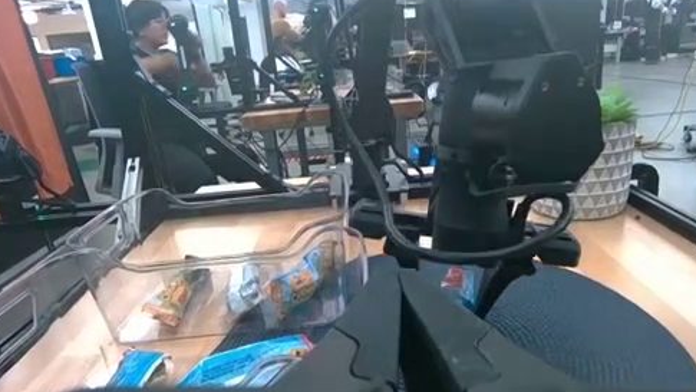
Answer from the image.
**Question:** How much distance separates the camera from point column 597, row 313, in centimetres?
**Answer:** 40.9 cm

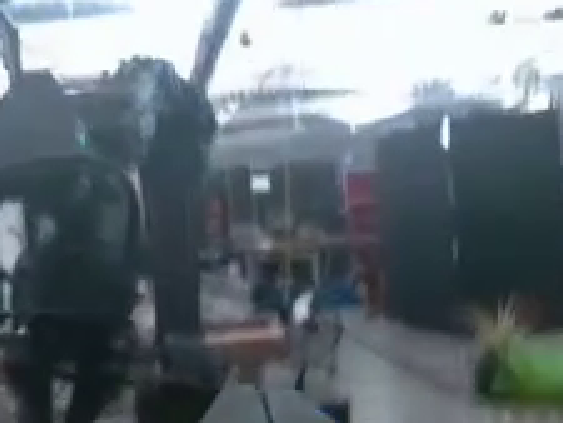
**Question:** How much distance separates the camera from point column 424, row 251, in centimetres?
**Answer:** 530.1 cm

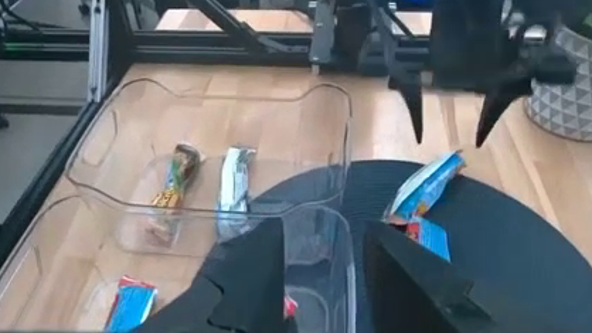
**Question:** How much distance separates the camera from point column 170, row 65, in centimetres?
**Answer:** 75.7 cm

